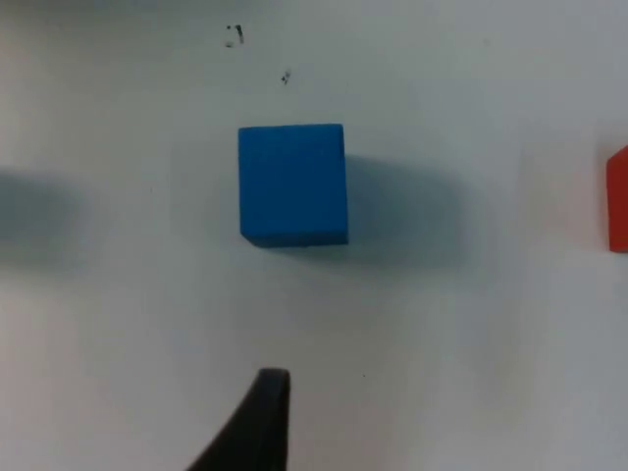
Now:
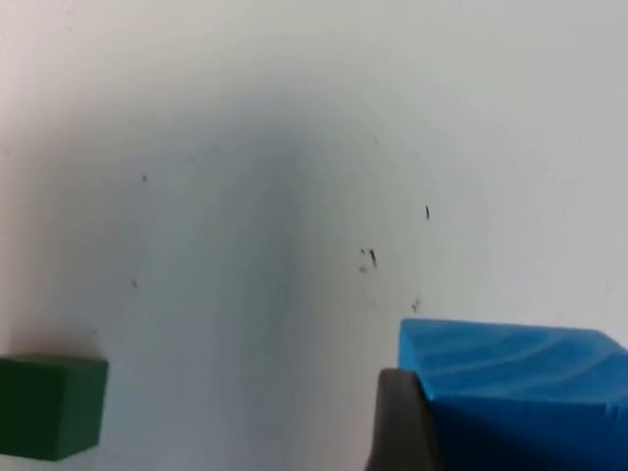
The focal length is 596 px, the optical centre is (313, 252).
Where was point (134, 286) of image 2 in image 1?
out of view
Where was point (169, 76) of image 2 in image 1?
out of view
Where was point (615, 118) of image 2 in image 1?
out of view
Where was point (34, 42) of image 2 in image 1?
out of view
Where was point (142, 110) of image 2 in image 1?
out of view
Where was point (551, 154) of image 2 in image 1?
out of view
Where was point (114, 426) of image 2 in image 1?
out of view
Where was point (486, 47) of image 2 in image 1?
out of view
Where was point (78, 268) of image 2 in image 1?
out of view
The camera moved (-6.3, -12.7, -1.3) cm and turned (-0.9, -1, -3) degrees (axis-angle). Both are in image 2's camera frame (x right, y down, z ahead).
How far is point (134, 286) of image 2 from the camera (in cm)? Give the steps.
In image 1: out of view, so can't triangulate
Depth ≈ 36.5 cm
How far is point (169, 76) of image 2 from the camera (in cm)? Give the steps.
In image 1: out of view, so can't triangulate
Depth ≈ 37.6 cm
